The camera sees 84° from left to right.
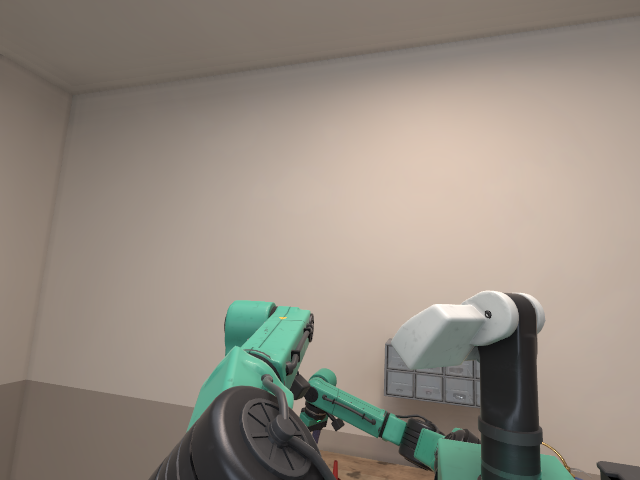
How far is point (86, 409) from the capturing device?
1.764 meters

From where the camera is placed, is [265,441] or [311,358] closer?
[265,441]

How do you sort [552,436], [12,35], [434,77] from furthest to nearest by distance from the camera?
[12,35] > [434,77] > [552,436]

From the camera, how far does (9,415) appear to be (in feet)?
5.990

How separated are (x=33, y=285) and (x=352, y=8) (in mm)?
2126

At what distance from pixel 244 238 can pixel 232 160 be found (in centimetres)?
40.4

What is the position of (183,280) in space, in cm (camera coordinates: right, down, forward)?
(-66.7, 19.8, 172.2)

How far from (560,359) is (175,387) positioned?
1.597m

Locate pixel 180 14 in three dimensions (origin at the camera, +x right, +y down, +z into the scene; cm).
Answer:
(-57.5, -93.0, 145.4)

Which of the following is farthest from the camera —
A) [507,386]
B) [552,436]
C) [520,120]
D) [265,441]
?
[520,120]

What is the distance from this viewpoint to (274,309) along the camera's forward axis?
501mm

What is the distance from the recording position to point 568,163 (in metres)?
1.331

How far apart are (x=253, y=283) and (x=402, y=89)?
1.096m

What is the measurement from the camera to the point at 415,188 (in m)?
1.477

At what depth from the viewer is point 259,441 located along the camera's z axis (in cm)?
20.6

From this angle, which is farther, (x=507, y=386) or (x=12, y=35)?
(x=12, y=35)

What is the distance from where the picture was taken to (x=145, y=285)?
178.0 cm

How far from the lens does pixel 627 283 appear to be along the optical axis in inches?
48.13

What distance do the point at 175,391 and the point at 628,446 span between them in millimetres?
1753

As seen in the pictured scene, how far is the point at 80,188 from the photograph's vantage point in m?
2.005

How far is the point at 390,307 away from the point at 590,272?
71.8 centimetres

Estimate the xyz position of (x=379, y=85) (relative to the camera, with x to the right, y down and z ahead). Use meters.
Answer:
(0.269, -0.698, 1.593)

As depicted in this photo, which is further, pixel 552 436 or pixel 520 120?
pixel 520 120
